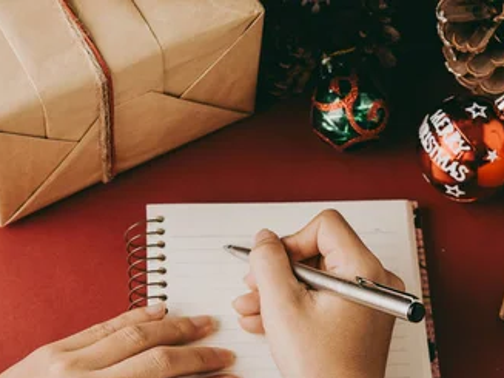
What's the camera's distance to the silver pen seen at (353, 289)? Round it.
Answer: ~64 centimeters
